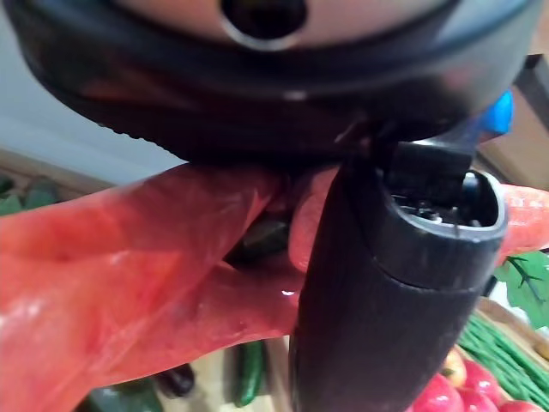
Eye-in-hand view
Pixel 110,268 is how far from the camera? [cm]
6.4 cm
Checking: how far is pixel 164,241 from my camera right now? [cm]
6.8 cm
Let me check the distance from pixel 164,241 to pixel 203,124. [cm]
3.3 cm
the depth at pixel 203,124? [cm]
5.5 cm
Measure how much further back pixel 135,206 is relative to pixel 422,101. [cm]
2.1 cm
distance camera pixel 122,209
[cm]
6.6 cm
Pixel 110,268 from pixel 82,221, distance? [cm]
1.3 cm
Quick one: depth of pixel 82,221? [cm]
6.4 cm
